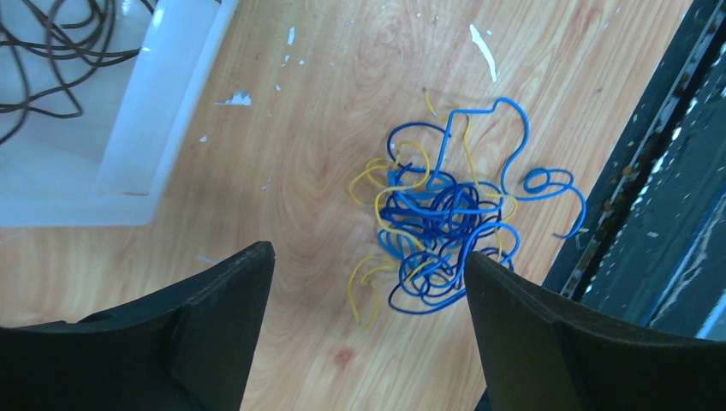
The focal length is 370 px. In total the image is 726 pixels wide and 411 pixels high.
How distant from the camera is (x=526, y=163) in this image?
0.232 m

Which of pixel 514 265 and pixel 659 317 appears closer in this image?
pixel 514 265

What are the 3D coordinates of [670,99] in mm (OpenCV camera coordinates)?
(201, -73, 244)

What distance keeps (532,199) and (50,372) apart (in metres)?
0.219

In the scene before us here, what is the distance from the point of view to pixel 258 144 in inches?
7.90

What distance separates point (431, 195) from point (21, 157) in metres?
0.192

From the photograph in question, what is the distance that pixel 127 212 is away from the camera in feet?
0.527

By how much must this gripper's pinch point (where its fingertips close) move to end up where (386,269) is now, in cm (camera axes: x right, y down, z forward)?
(1.1, 2.0, 8.6)

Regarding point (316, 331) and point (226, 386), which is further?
point (316, 331)

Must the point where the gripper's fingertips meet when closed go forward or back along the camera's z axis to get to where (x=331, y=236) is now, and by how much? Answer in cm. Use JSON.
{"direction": "forward", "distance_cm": 7.3}

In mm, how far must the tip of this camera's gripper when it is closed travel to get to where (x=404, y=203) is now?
62

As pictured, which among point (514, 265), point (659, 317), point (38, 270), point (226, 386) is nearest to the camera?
point (226, 386)

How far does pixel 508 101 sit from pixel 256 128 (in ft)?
0.475

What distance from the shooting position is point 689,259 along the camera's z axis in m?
0.274

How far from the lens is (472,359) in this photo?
0.878 ft

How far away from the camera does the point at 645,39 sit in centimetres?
22.3

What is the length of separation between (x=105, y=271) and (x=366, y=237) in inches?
5.85

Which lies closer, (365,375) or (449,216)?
(449,216)

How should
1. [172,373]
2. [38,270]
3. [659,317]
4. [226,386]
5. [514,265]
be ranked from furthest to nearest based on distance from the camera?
1. [659,317]
2. [514,265]
3. [38,270]
4. [226,386]
5. [172,373]

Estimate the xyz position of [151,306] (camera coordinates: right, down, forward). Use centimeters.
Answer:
(-4.9, 2.2, 8.2)

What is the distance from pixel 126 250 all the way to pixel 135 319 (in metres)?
0.159

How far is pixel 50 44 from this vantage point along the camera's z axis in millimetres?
163

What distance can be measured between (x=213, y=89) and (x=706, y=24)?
0.304 m

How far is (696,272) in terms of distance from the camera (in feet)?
0.910

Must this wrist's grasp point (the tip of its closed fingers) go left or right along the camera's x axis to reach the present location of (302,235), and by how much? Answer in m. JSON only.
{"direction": "left", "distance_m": 0.039}

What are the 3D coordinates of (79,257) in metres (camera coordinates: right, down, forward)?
(-0.159, 0.026, 0.200)

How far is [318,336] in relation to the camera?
0.787 ft
